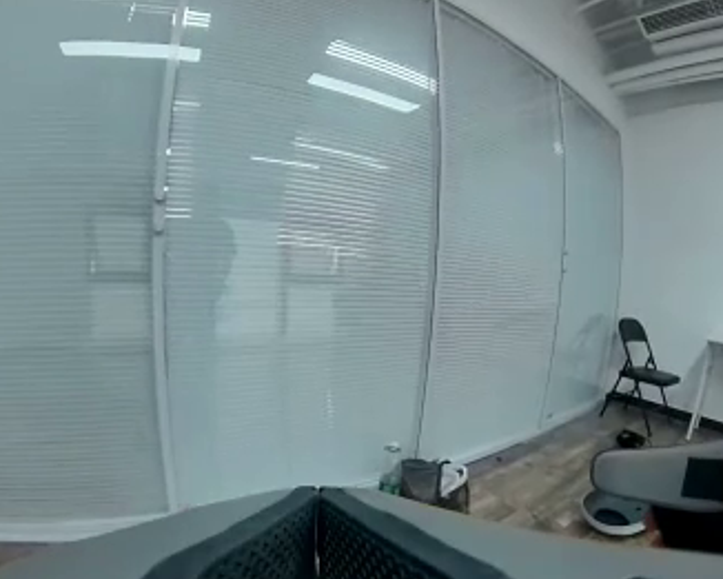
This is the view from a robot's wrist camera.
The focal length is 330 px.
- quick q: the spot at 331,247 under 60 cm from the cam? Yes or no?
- no
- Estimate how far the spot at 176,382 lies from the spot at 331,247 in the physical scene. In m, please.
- That's roughly 0.725 m.
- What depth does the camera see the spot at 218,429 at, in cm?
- 103.3 cm, roughly.
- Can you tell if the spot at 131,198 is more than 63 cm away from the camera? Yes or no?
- yes
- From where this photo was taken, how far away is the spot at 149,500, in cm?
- Somewhere near 90.2 cm.
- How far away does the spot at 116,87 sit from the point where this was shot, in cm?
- The camera is 81.4 cm from the spot at 116,87.
